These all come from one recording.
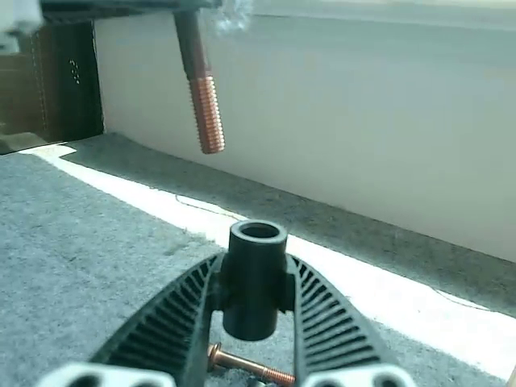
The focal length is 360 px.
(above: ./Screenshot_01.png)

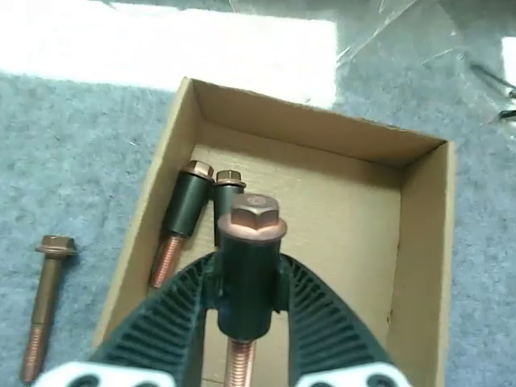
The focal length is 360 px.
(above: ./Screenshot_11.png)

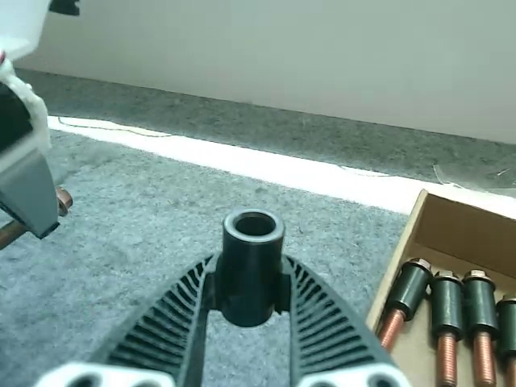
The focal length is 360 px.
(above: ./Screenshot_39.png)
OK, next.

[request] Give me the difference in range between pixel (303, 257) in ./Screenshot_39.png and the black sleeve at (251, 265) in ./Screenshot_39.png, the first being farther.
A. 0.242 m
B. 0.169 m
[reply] B
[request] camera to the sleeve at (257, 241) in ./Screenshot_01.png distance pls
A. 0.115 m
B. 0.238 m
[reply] A
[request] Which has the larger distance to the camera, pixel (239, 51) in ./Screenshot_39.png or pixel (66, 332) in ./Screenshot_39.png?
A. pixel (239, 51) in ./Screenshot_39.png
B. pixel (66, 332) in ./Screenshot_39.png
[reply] A
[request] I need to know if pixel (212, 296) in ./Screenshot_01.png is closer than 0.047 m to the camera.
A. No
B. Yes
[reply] A
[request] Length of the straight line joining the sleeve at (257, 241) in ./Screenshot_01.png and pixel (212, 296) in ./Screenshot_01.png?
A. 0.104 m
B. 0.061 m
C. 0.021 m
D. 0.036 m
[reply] C
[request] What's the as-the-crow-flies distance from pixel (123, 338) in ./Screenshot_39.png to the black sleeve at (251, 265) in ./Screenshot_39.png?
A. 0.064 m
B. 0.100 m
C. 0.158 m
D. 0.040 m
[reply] D
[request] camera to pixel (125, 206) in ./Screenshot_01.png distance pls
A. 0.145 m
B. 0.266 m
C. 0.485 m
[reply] C
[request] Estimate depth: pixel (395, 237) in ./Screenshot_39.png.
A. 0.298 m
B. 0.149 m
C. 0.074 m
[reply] A
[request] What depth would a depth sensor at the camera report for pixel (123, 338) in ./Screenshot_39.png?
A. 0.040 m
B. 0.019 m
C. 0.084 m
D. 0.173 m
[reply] C
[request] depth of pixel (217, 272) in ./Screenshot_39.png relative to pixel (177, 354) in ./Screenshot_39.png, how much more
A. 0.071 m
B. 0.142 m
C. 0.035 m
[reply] C
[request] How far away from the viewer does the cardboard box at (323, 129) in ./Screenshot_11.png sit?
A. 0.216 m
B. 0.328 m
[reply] A
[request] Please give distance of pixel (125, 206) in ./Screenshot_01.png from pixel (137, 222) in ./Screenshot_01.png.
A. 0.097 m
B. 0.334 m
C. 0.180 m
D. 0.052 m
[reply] D
